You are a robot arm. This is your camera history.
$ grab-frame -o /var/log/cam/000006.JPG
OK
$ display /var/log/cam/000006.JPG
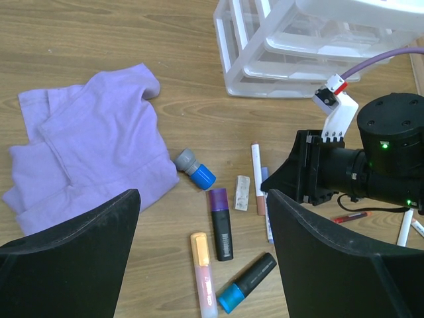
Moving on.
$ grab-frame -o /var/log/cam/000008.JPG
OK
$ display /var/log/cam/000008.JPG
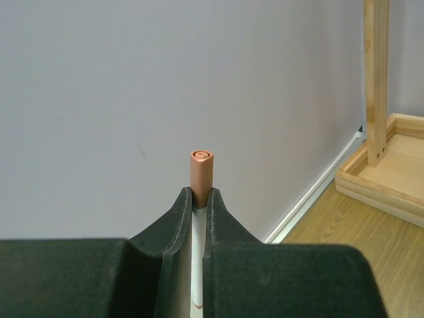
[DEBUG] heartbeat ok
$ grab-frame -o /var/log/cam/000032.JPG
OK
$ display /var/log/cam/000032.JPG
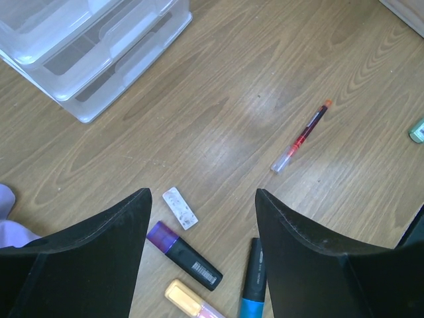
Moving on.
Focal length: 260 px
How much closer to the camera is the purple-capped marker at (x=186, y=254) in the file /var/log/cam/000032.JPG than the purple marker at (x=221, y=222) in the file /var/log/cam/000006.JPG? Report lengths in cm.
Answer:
6.9 cm.
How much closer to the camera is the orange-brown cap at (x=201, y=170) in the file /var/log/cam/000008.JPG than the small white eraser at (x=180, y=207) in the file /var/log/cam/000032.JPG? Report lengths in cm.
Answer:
19.4 cm.
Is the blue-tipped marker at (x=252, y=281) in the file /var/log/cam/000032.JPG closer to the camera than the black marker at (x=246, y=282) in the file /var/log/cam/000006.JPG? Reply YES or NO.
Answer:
YES.
